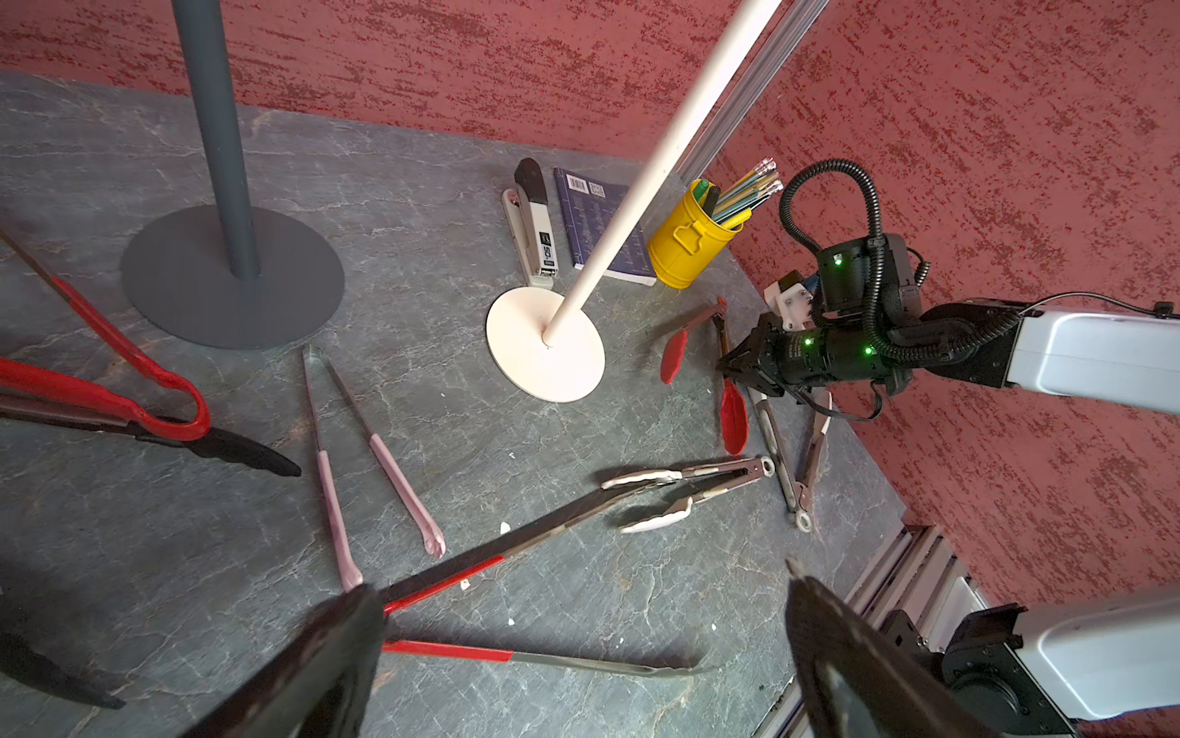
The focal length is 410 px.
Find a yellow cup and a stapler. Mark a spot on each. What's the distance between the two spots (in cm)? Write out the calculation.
Yellow cup: pixel (690, 239), depth ≈ 56.9 cm
Stapler: pixel (526, 201), depth ≈ 49.2 cm
Gap across the image ≈ 21.5 cm
Depth gap = 56.9 − 49.2 = 7.7 cm
Straight-line distance = √(gap across the image² + depth gap²) = √(21.5² + 7.7²) = 22.8 cm
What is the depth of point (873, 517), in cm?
59.0
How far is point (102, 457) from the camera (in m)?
0.25
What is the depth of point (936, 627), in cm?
53.2
